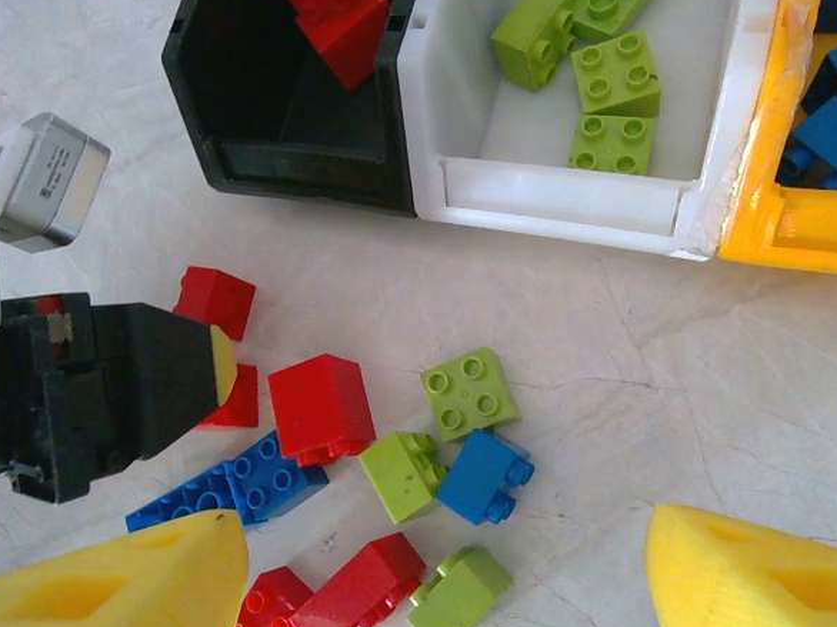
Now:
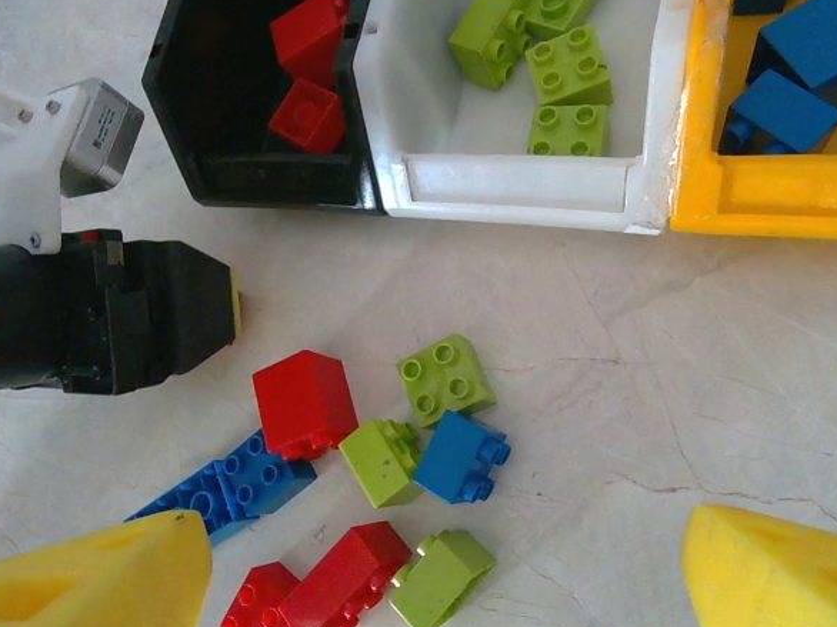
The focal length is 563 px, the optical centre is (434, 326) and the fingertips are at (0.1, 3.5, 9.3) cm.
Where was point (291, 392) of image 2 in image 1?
[310, 397]
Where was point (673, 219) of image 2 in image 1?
[723, 247]
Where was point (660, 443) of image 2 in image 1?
[689, 472]
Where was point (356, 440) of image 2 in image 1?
[377, 453]
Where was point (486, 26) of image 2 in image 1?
[532, 24]
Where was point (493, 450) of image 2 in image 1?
[521, 472]
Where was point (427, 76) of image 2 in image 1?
[466, 72]
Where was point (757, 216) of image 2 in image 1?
[811, 251]
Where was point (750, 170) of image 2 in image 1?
[811, 205]
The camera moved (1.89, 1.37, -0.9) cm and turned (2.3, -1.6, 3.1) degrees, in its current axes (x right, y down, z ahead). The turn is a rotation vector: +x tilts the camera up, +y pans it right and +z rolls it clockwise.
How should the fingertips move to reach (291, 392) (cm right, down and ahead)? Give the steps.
Match in image 1: (310, 397)
Lens distortion: small
Corrected for the turn = (310, 397) rotated by (-2.3, 1.6, -3.1) degrees = (330, 426)
Parallax in x = 330 − 291 = 39 px
Pixels from centre = 330 − 434 = -104 px
Depth = (focal length × move right − pixels from centre × move ahead) / parallax = (563 × 1.89 − (-104) × (-0.9)) / 39 = (1064.07 − 93.6) / 39 = 970.47 / 39 = 24.9 cm
Right of the camera = (x − centre x) × depth / focal length = (291 − 434) × 24.9 / 563 = -6.3 cm
Down from the camera = (y − centre y) × depth / focal length = (392 − 326) × 24.9 / 563 = 2.9 cm
From the fingertips = (right, down, depth) − fingertips = (-6.3, 2.9, 24.9) − (0.1, 3.5, 9.3) = (-6.4, -0.6, 15.6) cm
Between the fingers? no
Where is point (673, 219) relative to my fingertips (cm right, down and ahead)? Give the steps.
Match in image 1: (723, 247)
Lens distortion: small
Corrected for the turn = (723, 247) rotated by (-2.3, 1.6, -3.1) degrees = (737, 253)
Parallax in x = 737 − 673 = 64 px
Pixels from centre = 737 − 434 = 303 px
Depth = (focal length × move right − pixels from centre × move ahead) / parallax = (563 × 1.89 − 303 × (-0.9)) / 64 = (1064.07 − (-272.7)) / 64 = 1336.77 / 64 = 20.9 cm
Right of the camera = (x − centre x) × depth / focal length = (673 − 434) × 20.9 / 563 = 8.9 cm
Down from the camera = (y − centre y) × depth / focal length = (219 − 326) × 20.9 / 563 = -4.0 cm
From the fingertips = (right, down, depth) − fingertips = (8.9, -4.0, 20.9) − (0.1, 3.5, 9.3) = (8.8, -7.5, 11.6) cm
Between the fingers? no
